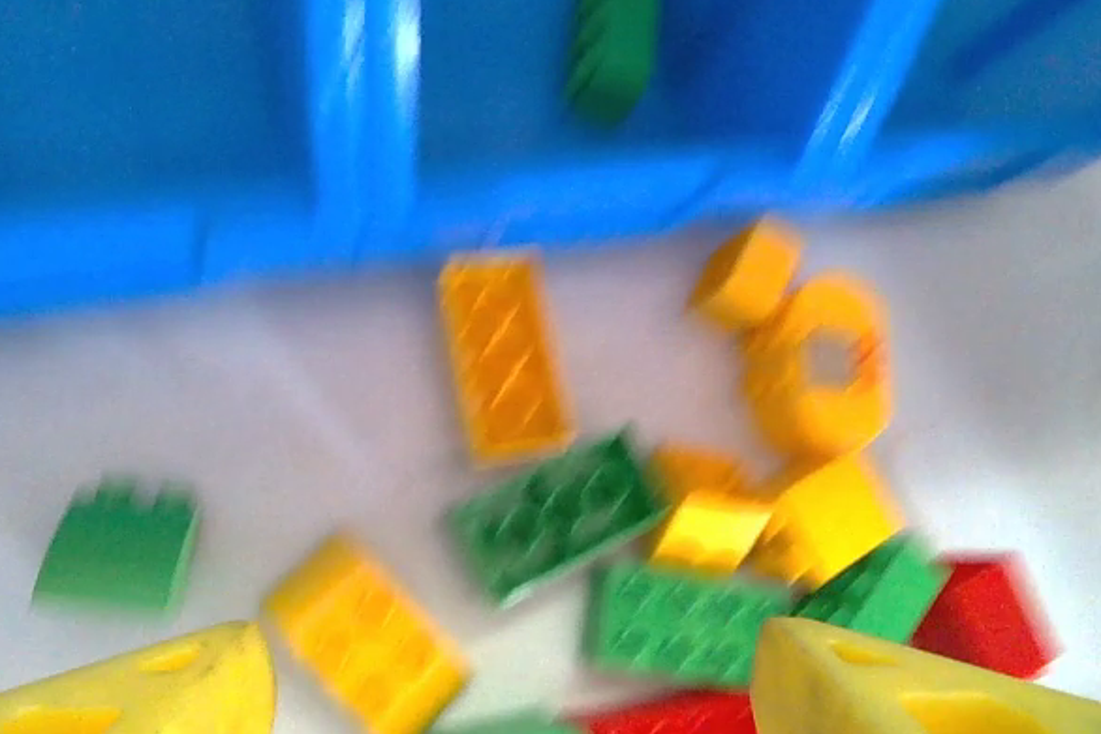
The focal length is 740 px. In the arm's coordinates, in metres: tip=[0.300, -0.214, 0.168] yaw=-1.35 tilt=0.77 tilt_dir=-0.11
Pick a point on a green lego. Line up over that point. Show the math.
Green lego: at (585, 502)
Where the gripper would land: (380, 622)
Error right in the image ≈ 0.063 m
Error up in the image ≈ 0.035 m
Image right, in the arm's axes = (cos(yaw), sin(yaw)) = (cos(-1.35), sin(-1.35)) = (0.219, -0.976)
Image up, in the arm's axes = (-sin(yaw), cos(yaw)) = (0.976, 0.219)
Move = error right * image right + error up * image up = 0.063 * (0.219, -0.976) + 0.035 * (0.976, 0.219) = (0.048, -0.054) m
New position = tip + move = (0.300, -0.214) + (0.048, -0.054) = (0.348, -0.268) m
Distance to move = sqrt(0.048^2 + (-0.054)^2) = 0.072 m
Lined up to begin with (within 0.02 m)? 0.072 >= 0.02, so no
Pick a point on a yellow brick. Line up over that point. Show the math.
Yellow brick: at (346, 620)
Where the gripper would land: (380, 622)
Error right in the image ≈ -0.009 m
Error up in the image ≈ 0.000 m
Image right, in the arm's axes = (cos(yaw), sin(yaw)) = (cos(-1.35), sin(-1.35)) = (0.219, -0.976)
Image up, in the arm's axes = (-sin(yaw), cos(yaw)) = (0.976, 0.219)
Move = error right * image right + error up * image up = -0.009 * (0.219, -0.976) + 0.000 * (0.976, 0.219) = (-0.002, 0.009) m
New position = tip + move = (0.300, -0.214) + (-0.002, 0.009) = (0.298, -0.205) m
Distance to move = sqrt((-0.002)^2 + 0.009^2) = 0.009 m
Lined up to begin with (within 0.02 m)? 0.009 < 0.02, so yes
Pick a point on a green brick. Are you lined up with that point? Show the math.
Green brick: at (681, 627)
Where the gripper would land: (380, 622)
Error right in the image ≈ 0.095 m
Error up in the image ≈ -0.004 m
Image right, in the arm's axes = (cos(yaw), sin(yaw)) = (cos(-1.35), sin(-1.35)) = (0.219, -0.976)
Image up, in the arm's axes = (-sin(yaw), cos(yaw)) = (0.976, 0.219)
Move = error right * image right + error up * image up = 0.095 * (0.219, -0.976) + (-0.004) * (0.976, 0.219) = (0.017, -0.094) m
New position = tip + move = (0.300, -0.214) + (0.017, -0.094) = (0.317, -0.308) m
Distance to move = sqrt(0.017^2 + (-0.094)^2) = 0.096 m
Lined up (within 0.02 m)? 0.096 >= 0.02, so no
